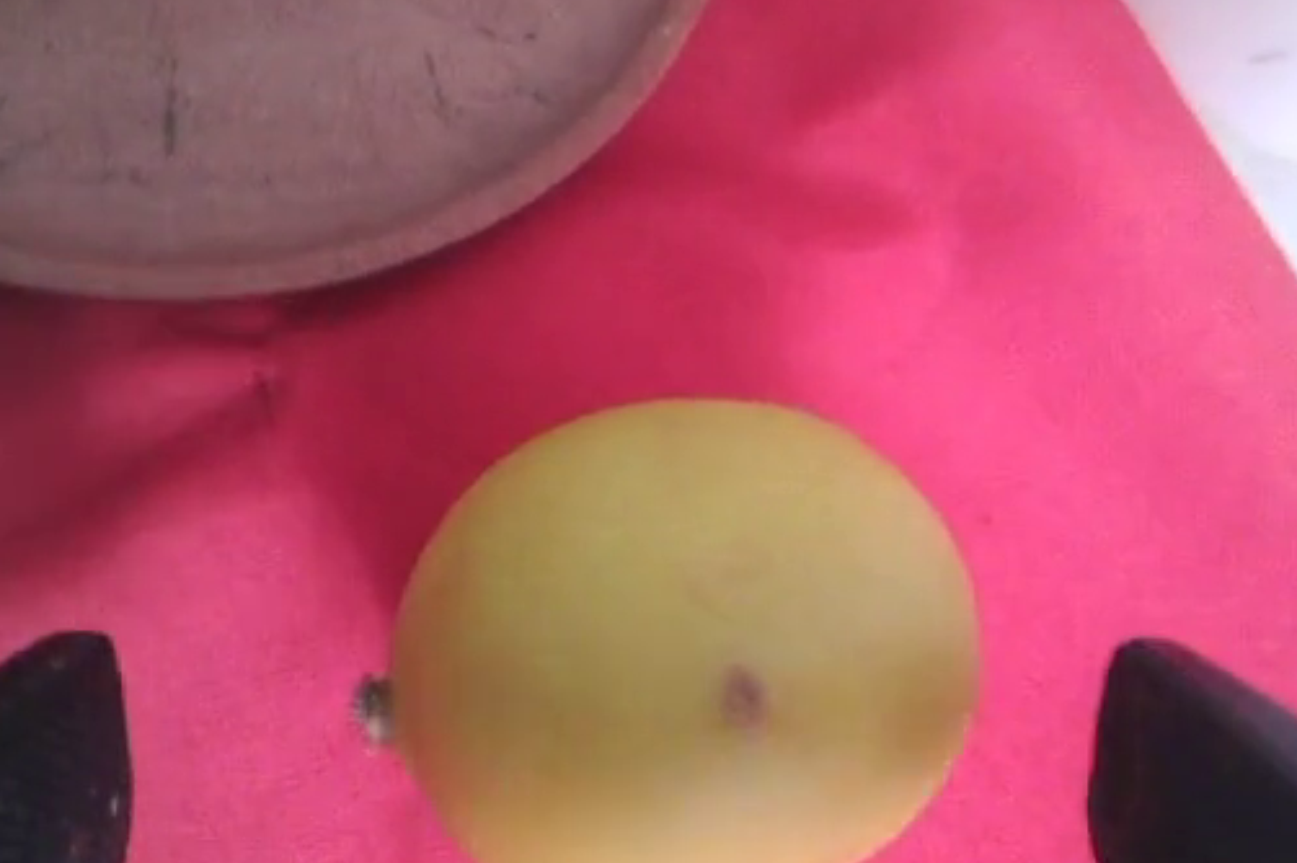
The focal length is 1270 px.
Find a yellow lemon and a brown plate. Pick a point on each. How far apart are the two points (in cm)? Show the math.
Yellow lemon: at (691, 660), depth ≈ 11.4 cm
Brown plate: at (228, 14), depth ≈ 17.3 cm
Difference in the image plane ≈ 9.5 cm
Depth difference = 17.3 − 11.4 = 5.9 cm
Total distance = √(difference in the image plane² + depth difference²) = √(9.5² + 5.9²) = 11.2 cm
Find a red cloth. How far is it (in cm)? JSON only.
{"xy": [923, 192], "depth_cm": 18.3}
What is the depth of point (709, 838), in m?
0.114
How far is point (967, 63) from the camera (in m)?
0.188
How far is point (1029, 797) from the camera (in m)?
0.162
